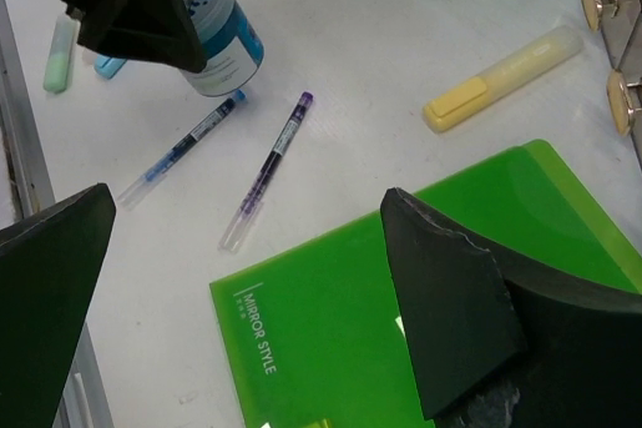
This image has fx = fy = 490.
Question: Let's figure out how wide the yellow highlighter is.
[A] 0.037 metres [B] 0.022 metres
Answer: B

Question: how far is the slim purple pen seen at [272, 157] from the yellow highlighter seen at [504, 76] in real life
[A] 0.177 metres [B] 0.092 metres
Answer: A

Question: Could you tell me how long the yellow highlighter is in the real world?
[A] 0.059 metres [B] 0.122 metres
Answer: B

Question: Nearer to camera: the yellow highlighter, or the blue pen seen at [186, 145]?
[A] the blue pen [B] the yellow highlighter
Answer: B

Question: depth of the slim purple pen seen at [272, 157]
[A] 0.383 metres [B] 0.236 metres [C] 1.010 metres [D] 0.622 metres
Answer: A

